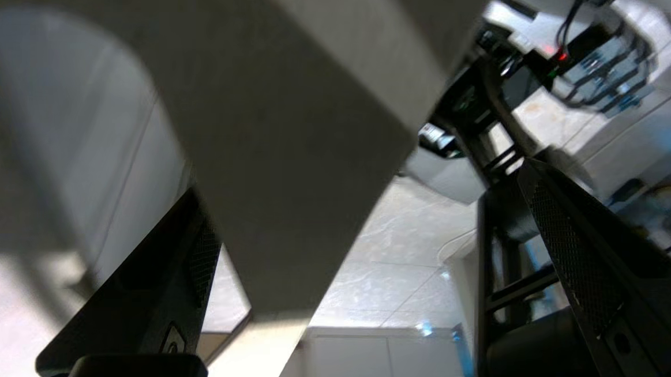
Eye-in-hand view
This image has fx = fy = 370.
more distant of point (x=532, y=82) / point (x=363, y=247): point (x=363, y=247)
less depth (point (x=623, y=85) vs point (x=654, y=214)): point (x=623, y=85)
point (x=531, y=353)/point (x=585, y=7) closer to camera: point (x=531, y=353)
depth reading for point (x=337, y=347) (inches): 91.3
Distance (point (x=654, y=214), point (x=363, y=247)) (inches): 50.4
